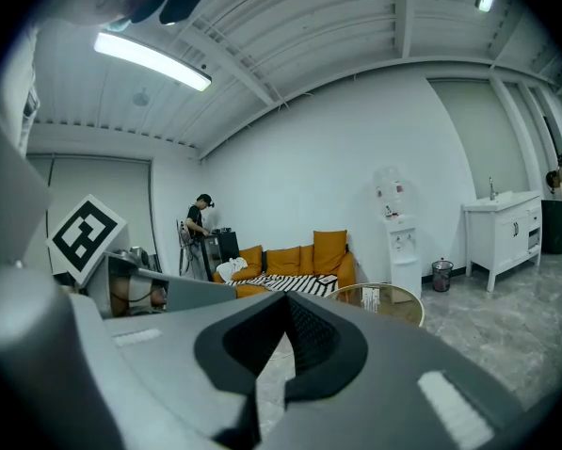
the table at pixel column 397, row 308 depth estimate ... 0.61 m.
